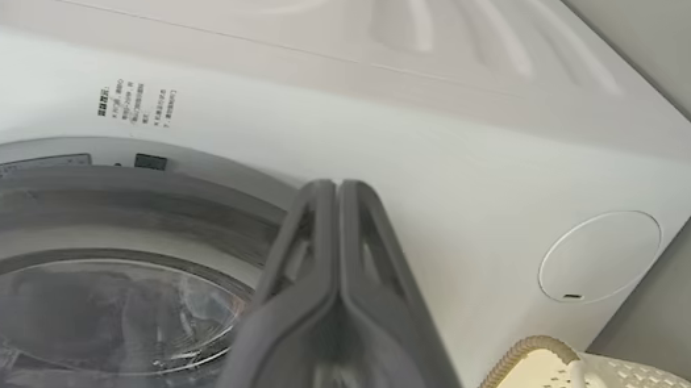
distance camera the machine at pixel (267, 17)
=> Around 17.2 inches.
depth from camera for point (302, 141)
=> Point (302, 141) sits about 16.2 inches away.
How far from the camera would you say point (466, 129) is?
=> I'd say 16.6 inches.
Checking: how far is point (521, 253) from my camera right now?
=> It's about 20.0 inches away.
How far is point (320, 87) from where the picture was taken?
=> About 15.4 inches.
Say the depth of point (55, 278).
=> Depth: 18.0 inches.
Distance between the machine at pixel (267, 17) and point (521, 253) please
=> Best guess: 10.3 inches.
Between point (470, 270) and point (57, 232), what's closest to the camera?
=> Point (57, 232), by the look of it.
